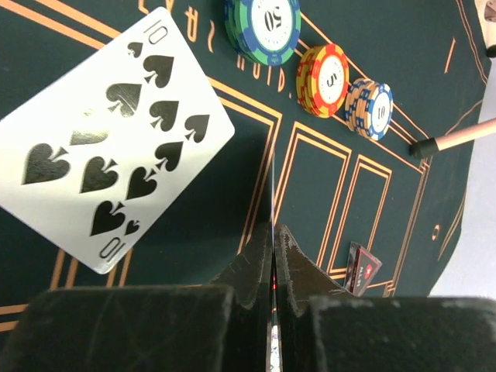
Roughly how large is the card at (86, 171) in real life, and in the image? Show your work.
Actual span ≈ 8.8 cm
Opposite edges: (21, 219), (209, 84)
Apparent span = sqrt((209 - 21)^2 + (219 - 84)^2) = 231 px
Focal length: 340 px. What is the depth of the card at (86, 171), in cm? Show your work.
Distance from the camera = focal length * actual span / apparent span = 340 * 8.8 / 231 = 13.0 cm
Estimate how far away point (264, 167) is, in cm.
19.2
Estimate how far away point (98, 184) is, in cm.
12.3
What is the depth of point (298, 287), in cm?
8.1
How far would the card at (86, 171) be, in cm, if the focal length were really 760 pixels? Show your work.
Distance from the camera = focal length * actual span / apparent span = 760 * 8.8 / 231 = 29.0 cm
